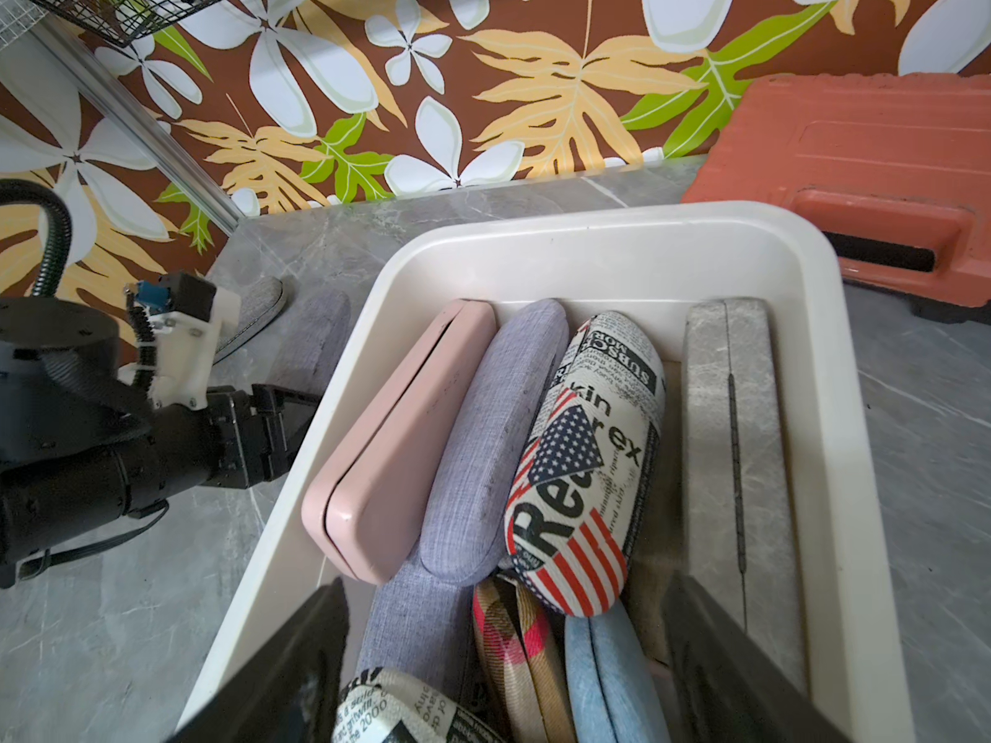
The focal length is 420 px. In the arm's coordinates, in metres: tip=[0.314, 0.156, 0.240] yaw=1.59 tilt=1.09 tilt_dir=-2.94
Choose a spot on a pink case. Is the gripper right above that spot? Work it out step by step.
Pink case: at (365, 499)
Going straight down, the gripper lands at: (571, 638)
Offset right in the picture ≈ -0.077 m
Offset up in the picture ≈ 0.047 m
Picture right, in the arm's axes = (cos(yaw), sin(yaw)) = (cos(1.59), sin(1.59)) = (-0.019, 1.000)
Picture up, in the arm's axes = (-sin(yaw), cos(yaw)) = (-1.000, -0.019)
Move = offset right * picture right + offset up * picture up = -0.077 * (-0.019, 1.000) + 0.047 * (-1.000, -0.019) = (-0.046, -0.078) m
New position = tip + move = (0.314, 0.156) + (-0.046, -0.078) = (0.268, 0.078) m
Length of the move = sqrt((-0.046)^2 + (-0.078)^2) = 0.091 m
Lined up (within 0.02 m)? 0.091 >= 0.02, so no
